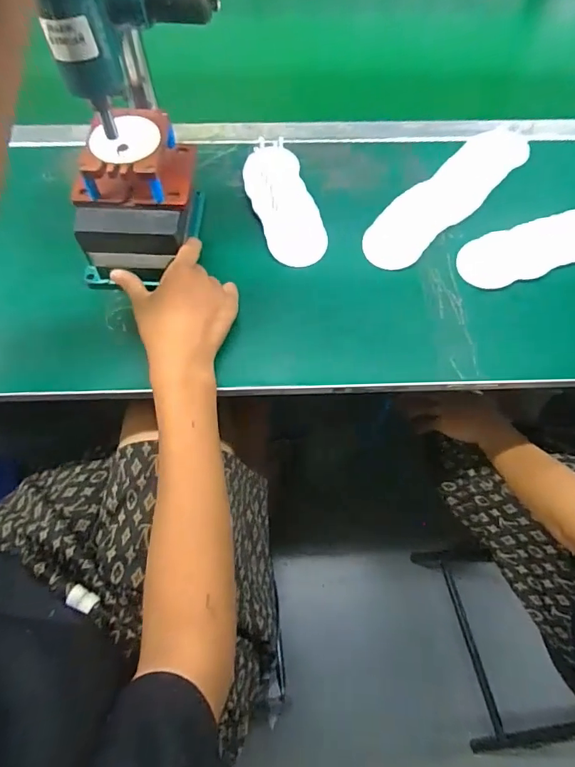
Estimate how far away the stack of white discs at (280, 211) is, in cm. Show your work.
Opposite edges: (260, 139), (311, 265)
Actual size ≈ 15.9 cm
Size in pixels = √((311 − 260)² + (265 − 139)²) = 136 px
Focal length ≈ 470 px
Depth = focal length × actual size ÷ size in pixels = 470 × 15.9 ÷ 136 = 54.9 cm
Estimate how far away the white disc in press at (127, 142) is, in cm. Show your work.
Opposite edges: (87, 140), (161, 139)
Actual size ≈ 6.9 cm
Size in pixels = √((161 − 87)² + (140 − 139)²) = 74 px
Depth = focal length × actual size ÷ size in pixels = 470 × 6.9 ÷ 74 = 43.8 cm
